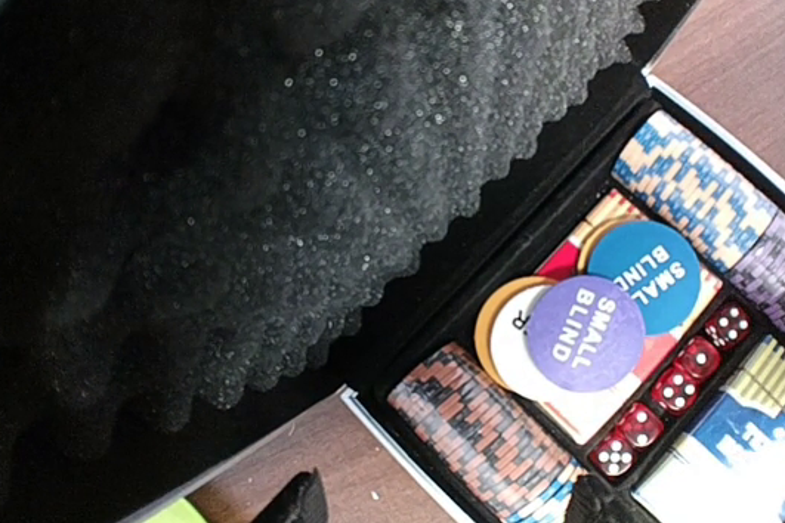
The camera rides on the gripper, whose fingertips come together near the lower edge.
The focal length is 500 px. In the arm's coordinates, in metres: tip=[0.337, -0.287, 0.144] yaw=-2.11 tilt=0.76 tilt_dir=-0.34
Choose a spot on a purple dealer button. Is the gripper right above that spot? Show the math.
Purple dealer button: at (586, 324)
Going straight down, the gripper lands at: (490, 454)
Gap right in the image ~ 0.038 m
Gap up in the image ~ 0.050 m
Image right, in the arm's axes = (cos(yaw), sin(yaw)) = (cos(-2.11), sin(-2.11)) = (-0.513, -0.858)
Image up, in the arm's axes = (-sin(yaw), cos(yaw)) = (0.858, -0.513)
Move = gap right * image right + gap up * image up = 0.038 * (-0.513, -0.858) + 0.050 * (0.858, -0.513) = (0.023, -0.058) m
Target = tip + move = (0.337, -0.287) + (0.023, -0.058) = (0.360, -0.345) m
Distance to move = sqrt(0.023**2 + (-0.058)**2) = 0.062 m
Lined up (within 0.02 m)? 0.062 >= 0.02, so no
